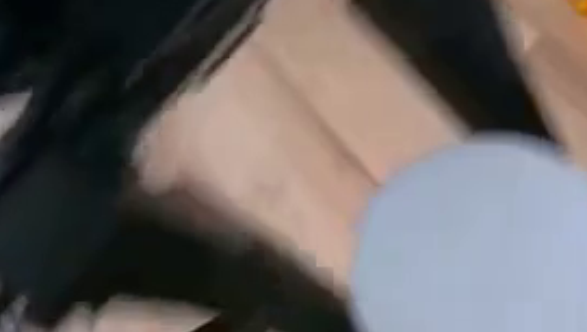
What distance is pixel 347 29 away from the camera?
1.694 feet

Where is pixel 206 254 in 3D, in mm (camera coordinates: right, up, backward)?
(-14, -15, -123)

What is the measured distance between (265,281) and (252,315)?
2.7 centimetres

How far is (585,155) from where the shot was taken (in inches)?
14.27

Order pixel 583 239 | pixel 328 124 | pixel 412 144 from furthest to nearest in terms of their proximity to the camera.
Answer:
pixel 328 124, pixel 412 144, pixel 583 239

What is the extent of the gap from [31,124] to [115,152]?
0.57 inches

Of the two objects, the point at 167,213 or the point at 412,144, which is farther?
the point at 412,144

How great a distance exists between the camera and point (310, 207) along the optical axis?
481 mm

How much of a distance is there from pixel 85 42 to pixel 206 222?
0.04 meters

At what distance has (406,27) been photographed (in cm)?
13.5

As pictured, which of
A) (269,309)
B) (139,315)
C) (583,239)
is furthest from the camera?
(139,315)

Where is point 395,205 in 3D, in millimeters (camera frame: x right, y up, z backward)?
(18, -7, -121)

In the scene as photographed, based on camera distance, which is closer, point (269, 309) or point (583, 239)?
point (583, 239)

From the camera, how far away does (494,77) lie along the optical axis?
128 mm

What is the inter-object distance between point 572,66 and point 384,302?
0.32m

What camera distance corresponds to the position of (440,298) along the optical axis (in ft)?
0.36

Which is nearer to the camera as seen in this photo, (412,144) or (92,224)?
(92,224)

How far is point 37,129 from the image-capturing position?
0.12 m

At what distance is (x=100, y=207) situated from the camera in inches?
4.50

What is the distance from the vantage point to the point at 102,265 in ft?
0.38

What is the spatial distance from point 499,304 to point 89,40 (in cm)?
7.8

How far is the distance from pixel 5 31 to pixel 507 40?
0.08m

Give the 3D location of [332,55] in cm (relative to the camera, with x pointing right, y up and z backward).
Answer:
(3.0, 8.0, -51.8)
